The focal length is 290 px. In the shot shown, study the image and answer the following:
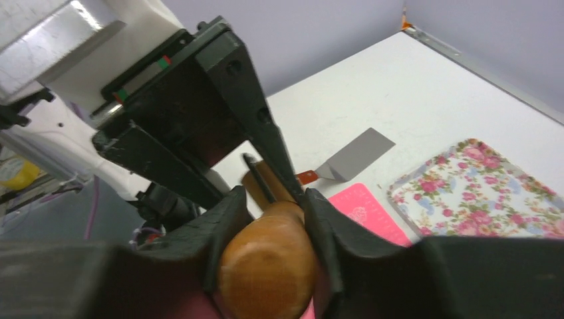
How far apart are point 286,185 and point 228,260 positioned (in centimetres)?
9.6

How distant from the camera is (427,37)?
78.8 centimetres

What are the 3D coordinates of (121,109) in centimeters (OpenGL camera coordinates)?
(-7.2, 2.3, -13.0)

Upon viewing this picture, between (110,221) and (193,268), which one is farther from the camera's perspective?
(110,221)

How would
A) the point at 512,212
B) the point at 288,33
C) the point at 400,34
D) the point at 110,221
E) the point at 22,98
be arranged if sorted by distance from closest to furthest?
the point at 22,98
the point at 512,212
the point at 110,221
the point at 288,33
the point at 400,34

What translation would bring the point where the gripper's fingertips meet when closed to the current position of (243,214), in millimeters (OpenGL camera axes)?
(-13, -7, 18)

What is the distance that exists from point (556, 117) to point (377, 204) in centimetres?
39.1

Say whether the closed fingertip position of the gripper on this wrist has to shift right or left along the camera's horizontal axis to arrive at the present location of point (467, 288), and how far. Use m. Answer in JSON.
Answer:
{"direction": "right", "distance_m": 0.023}

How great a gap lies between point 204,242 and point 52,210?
0.872 m

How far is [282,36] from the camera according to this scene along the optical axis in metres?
0.745

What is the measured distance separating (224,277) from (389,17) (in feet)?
3.098

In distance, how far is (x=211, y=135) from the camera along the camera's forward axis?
0.180m

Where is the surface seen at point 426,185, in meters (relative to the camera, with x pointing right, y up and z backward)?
(0.269, -0.049, -0.527)

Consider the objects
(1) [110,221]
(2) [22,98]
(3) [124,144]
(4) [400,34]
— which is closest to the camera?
(3) [124,144]

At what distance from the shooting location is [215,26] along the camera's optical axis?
5.14 inches

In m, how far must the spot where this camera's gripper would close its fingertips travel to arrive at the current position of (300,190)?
0.029

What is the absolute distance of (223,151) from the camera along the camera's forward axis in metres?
0.203

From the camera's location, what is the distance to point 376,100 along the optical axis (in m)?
0.688

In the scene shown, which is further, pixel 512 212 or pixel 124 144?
pixel 512 212

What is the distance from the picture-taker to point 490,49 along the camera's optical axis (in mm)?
645

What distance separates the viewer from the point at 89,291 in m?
0.033

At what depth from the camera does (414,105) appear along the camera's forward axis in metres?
0.651

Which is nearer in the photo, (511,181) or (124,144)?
(124,144)

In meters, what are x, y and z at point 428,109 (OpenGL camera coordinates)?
(0.328, 0.110, -0.634)

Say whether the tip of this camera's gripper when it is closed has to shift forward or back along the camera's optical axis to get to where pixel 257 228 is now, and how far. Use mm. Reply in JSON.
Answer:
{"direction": "back", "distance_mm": 65}

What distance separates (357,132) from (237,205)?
1.839 ft

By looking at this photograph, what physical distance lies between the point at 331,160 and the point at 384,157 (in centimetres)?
10.8
